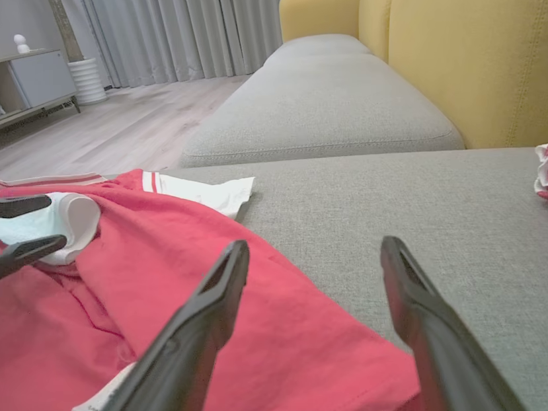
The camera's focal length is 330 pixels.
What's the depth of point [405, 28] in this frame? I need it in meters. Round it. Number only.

1.06

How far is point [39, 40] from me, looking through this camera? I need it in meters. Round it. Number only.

2.87

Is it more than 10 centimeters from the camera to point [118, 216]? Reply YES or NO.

YES

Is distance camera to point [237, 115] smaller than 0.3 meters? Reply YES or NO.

NO

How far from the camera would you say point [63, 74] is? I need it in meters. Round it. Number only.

2.69

